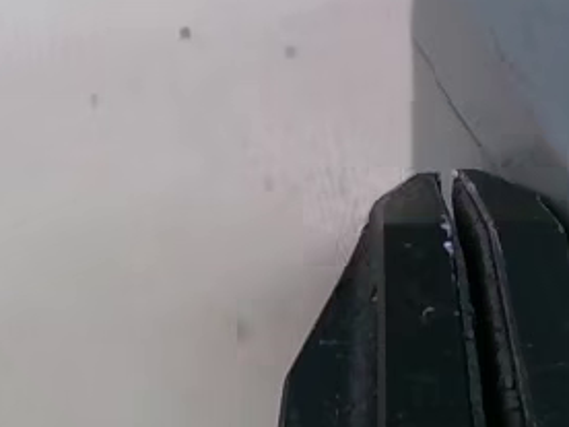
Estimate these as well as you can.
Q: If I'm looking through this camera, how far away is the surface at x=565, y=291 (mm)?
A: About 73 millimeters.
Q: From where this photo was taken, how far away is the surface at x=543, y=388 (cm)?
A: About 6 centimeters.
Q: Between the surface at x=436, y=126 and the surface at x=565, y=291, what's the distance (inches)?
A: About 2 inches.
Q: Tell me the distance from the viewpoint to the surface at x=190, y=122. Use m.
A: About 0.16 meters.
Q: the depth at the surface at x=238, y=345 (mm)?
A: About 133 millimeters.
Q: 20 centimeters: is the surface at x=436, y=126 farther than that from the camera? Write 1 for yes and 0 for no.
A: 0
